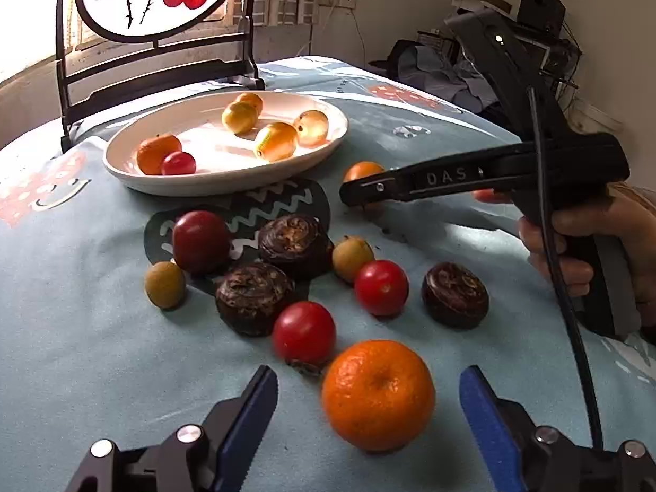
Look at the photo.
1. Moving the dark red fruit at (x=201, y=236) only sideways to close the gap with the large orange at (x=378, y=394), does it go right or left?
Right.
2. Suppose the red tomato at (x=381, y=284) is dragged straight away from the dark red fruit at (x=201, y=236). Which way does it move in the camera's view, right or left?
Right.
